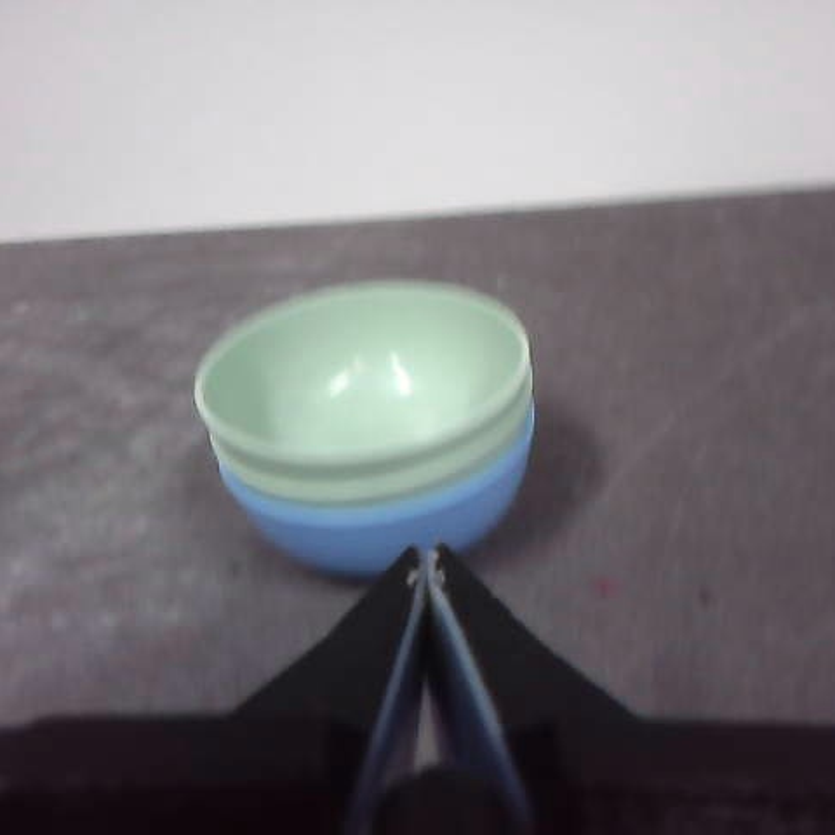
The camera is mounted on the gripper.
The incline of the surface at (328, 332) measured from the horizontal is 85 degrees.
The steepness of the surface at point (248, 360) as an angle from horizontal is 82 degrees.
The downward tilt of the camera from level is 31 degrees.
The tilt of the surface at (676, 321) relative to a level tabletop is 0 degrees.
